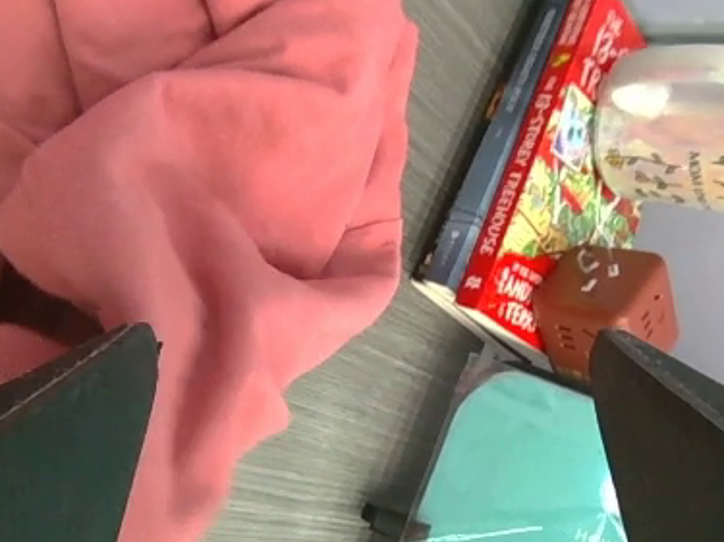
farther item, point column 431, row 386 vs point column 155, row 141	point column 431, row 386
farther item, point column 410, row 436 vs point column 203, row 340	point column 410, row 436
distance from camera to point column 520, row 130	15.6 inches
point column 516, row 110 depth value	15.7 inches
point column 607, row 22 depth estimate	16.2 inches
